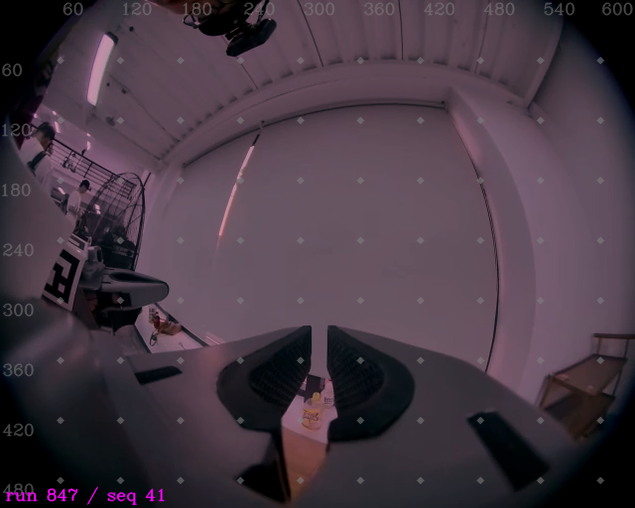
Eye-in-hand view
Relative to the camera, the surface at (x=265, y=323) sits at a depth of 0.758 m.
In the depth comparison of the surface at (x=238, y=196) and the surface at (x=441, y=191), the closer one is the surface at (x=441, y=191).
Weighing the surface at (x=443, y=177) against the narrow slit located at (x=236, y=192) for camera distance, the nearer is the surface at (x=443, y=177).
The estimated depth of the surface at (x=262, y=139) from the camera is 1.196 m.
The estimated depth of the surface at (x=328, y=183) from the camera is 0.859 m.
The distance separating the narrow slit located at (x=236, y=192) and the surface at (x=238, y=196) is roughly 0.062 m.
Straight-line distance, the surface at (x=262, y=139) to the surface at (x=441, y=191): 1.536 m.
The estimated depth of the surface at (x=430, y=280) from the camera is 0.601 m.
